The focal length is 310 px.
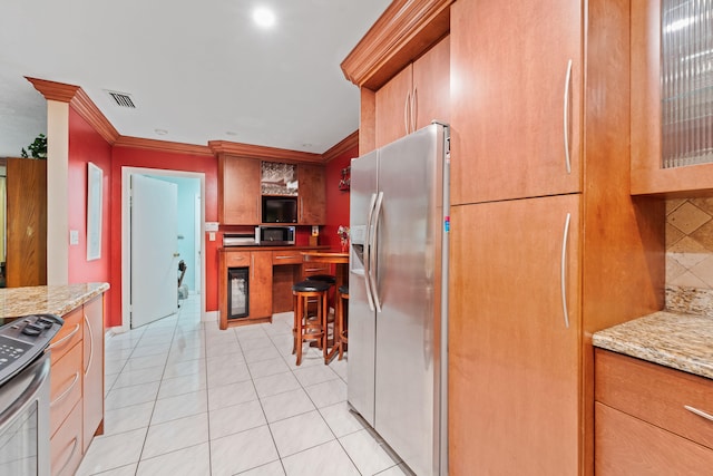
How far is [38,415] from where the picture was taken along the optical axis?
3.37 feet

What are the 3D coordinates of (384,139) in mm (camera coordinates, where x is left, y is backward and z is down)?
(-183, -1987, -632)

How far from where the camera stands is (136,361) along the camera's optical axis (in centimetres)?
294

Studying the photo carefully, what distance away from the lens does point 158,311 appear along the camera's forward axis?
432cm

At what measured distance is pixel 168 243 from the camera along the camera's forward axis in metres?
4.57

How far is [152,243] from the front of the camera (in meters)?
4.20

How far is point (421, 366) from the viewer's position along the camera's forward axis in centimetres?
146

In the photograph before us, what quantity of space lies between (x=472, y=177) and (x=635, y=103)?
59 centimetres

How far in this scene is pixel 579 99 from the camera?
94cm

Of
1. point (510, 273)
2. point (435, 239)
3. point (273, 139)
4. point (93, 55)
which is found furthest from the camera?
point (273, 139)

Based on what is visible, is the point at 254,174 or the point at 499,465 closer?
the point at 499,465

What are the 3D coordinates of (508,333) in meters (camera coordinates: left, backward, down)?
(-0.56, -1.14, 0.36)

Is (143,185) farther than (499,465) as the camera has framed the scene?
Yes

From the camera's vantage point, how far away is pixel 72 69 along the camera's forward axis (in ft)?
7.57

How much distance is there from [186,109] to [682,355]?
369 centimetres

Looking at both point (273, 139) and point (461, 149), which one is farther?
point (273, 139)

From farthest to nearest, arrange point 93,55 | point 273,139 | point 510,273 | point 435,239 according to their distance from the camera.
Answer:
point 273,139 → point 93,55 → point 435,239 → point 510,273

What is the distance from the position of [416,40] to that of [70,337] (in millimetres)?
2235

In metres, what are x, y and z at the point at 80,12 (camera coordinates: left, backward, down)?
(1.55, -1.73, -1.27)

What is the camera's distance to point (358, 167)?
2.03 meters

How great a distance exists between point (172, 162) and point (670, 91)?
15.5ft

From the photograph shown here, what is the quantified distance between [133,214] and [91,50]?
2296 mm

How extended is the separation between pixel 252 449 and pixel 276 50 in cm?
248
